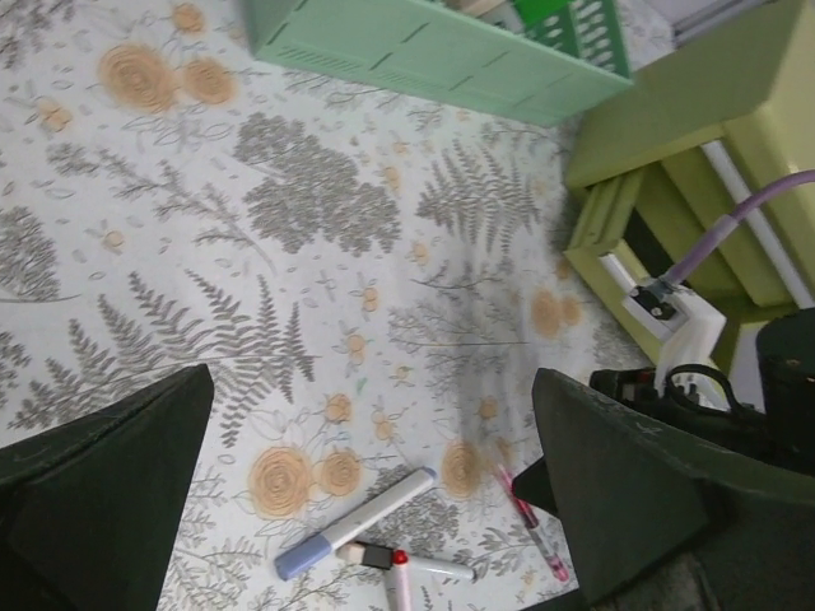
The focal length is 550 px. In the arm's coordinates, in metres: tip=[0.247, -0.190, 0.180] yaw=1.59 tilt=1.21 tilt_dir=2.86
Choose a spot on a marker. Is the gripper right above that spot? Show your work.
Marker: pixel (306, 554)
Spot straight below the gripper: (168, 406)
Error right in the picture: about 0.080 m
Error up in the picture: about -0.080 m
Picture right, in the arm's axes = (cos(yaw), sin(yaw)) = (cos(1.59), sin(1.59)) = (-0.019, 1.000)
Picture up, in the arm's axes = (-sin(yaw), cos(yaw)) = (-1.000, -0.019)
Move = error right * picture right + error up * picture up = 0.080 * (-0.019, 1.000) + (-0.080) * (-1.000, -0.019) = (0.078, 0.082) m
Target = tip + move = (0.247, -0.190) + (0.078, 0.082) = (0.325, -0.108) m
Length of the move = sqrt(0.078^2 + 0.082^2) = 0.113 m
Lined up (within 0.02 m)? 0.113 >= 0.02, so no
